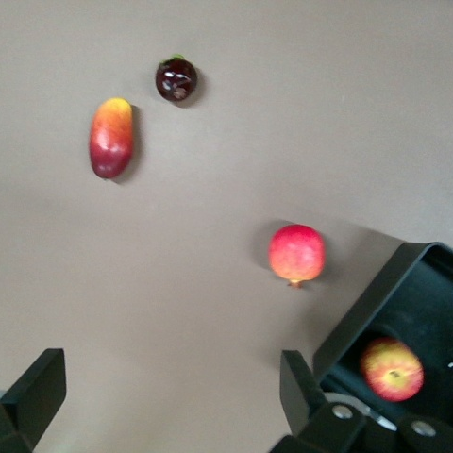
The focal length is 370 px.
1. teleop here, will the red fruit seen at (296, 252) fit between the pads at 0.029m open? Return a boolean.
false
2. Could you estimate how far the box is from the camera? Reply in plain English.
Its depth is about 0.502m.
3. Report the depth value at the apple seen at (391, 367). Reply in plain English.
0.459m, roughly.
